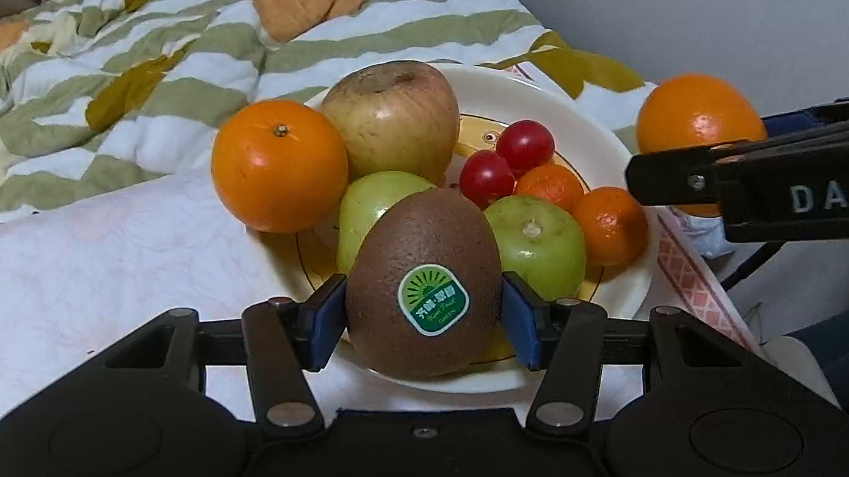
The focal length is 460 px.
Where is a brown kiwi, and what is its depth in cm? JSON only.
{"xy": [424, 283], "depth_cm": 12.9}
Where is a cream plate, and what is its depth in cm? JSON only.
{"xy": [581, 139], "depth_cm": 25.9}
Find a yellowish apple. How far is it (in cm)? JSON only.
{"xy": [393, 122], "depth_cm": 20.1}
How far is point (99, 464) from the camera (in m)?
0.040
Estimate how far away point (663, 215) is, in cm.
23.8
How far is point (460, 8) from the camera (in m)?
0.766
